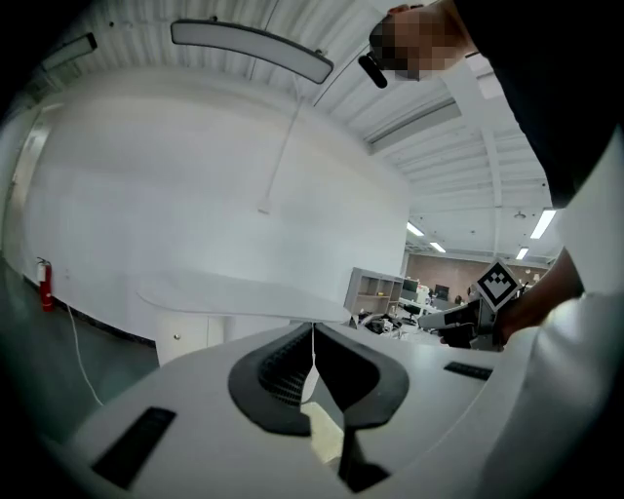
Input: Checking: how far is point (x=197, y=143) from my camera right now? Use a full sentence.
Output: The estimated depth of point (x=197, y=143) from the camera is 777mm.
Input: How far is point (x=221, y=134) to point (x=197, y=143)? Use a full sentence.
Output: The 3D distance between point (x=221, y=134) and point (x=197, y=143) comes to 201mm.
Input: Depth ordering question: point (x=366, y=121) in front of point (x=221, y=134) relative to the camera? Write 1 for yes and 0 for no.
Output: 0
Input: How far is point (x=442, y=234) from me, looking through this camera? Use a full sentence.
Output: The distance from the camera to point (x=442, y=234) is 3150mm.
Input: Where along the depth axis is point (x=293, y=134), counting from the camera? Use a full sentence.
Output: The camera is separated from point (x=293, y=134) by 1115mm.
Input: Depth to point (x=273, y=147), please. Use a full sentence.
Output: The range from the camera to point (x=273, y=147) is 1048mm.
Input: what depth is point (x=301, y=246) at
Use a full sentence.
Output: The range from the camera to point (x=301, y=246) is 1216mm.
